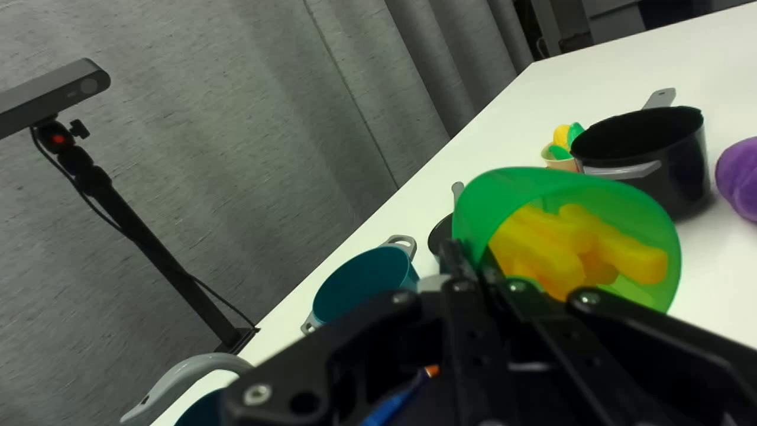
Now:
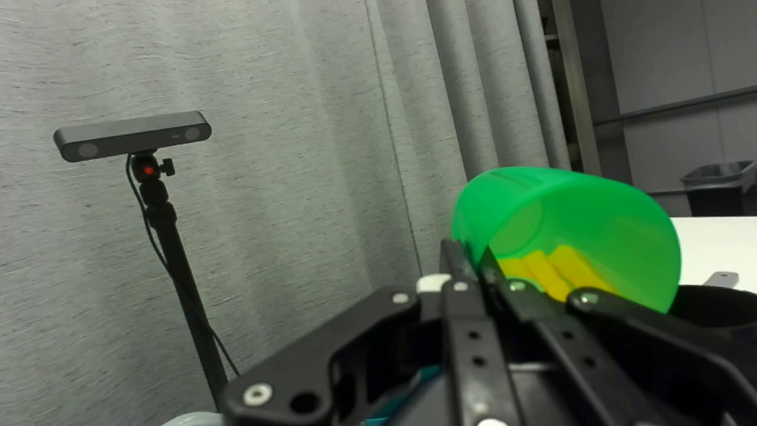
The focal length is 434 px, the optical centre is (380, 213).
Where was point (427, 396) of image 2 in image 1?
on the gripper
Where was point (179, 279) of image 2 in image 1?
[139, 239]
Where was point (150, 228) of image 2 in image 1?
[88, 198]
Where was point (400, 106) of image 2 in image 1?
out of view
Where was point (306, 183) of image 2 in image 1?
[241, 101]
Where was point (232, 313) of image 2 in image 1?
[211, 250]
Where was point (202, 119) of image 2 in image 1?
[94, 67]
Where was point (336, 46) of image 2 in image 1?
out of view
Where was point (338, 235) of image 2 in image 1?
[291, 146]
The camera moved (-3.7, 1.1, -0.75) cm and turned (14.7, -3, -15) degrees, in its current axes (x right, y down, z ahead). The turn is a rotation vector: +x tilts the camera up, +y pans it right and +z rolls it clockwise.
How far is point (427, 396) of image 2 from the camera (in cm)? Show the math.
In image 1: it moves with the camera, so can't triangulate
Estimated depth ≈ 8.8 cm
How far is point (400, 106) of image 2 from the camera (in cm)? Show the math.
In image 1: out of view, so can't triangulate
Estimated depth ≈ 111.2 cm
